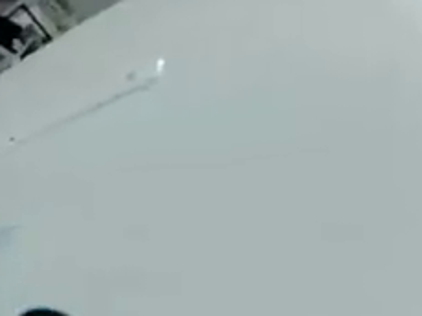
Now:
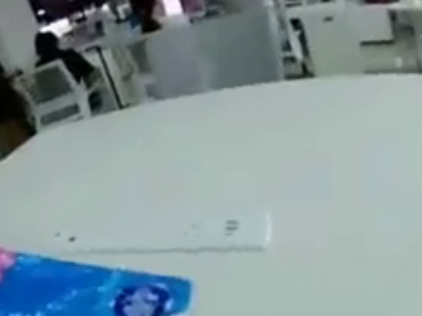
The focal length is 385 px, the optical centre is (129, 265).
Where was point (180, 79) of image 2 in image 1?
[100, 3]
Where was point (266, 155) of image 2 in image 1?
[162, 24]
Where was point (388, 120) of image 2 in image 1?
out of view
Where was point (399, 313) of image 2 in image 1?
[271, 77]
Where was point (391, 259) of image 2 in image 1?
[264, 49]
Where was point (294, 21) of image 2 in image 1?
out of view
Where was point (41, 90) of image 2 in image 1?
out of view
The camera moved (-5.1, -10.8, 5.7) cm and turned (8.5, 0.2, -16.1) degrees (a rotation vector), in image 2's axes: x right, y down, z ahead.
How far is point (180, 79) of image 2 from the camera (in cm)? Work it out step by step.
In image 1: (100, 3)
Lens distortion: too large to triangulate
Depth ~ 114.4 cm
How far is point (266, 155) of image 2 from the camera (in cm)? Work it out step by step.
In image 1: (162, 24)
Lens distortion: too large to triangulate
Depth ~ 48.6 cm
